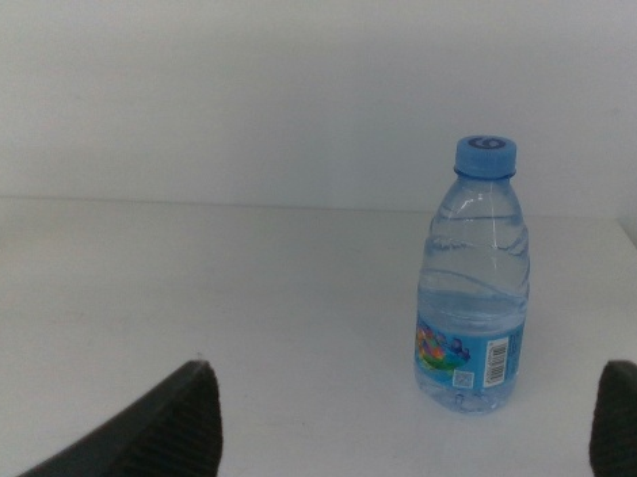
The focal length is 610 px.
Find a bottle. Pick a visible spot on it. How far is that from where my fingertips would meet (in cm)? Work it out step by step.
Where the fingertips would meet: at (409, 407), depth ≈ 11.9 cm
Bottle: at (473, 282), depth ≈ 34.2 cm
Ahead = object depth − fingertip depth = 34.2 − 11.9 = 22.3 cm
Right of the fingertips ≈ 4.9 cm
Down from the fingertips ≈ -1.0 cm
Straight-line distance = √(ahead² + right² + down²) = √(22.3² + 4.9² + (-1.0)²) = 22.9 cm
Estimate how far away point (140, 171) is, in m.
0.65
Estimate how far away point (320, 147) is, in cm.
62.5
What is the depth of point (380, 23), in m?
0.56
